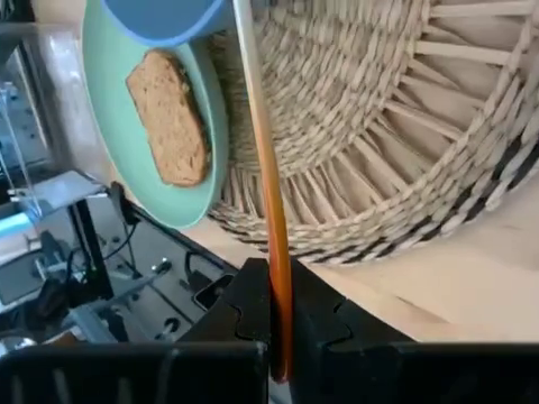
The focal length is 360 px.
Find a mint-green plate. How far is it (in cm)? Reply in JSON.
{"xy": [177, 205], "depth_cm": 32.2}
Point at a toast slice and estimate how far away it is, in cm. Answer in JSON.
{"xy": [157, 83], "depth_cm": 28.5}
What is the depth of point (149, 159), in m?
0.349
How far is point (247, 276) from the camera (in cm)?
9.0
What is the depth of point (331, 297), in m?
0.077
